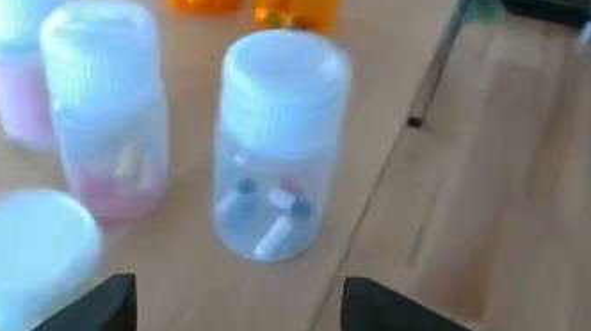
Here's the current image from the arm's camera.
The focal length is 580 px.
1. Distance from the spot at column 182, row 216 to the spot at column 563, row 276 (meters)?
My estimate is 0.28 meters.
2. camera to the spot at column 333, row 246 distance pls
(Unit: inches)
Looks like 7 inches.
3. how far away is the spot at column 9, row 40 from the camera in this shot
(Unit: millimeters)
172 millimeters, roughly.
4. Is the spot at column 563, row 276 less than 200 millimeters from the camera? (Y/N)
N
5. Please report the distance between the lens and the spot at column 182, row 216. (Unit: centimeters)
Somewhere near 18 centimeters.
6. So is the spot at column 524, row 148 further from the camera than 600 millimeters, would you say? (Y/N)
N
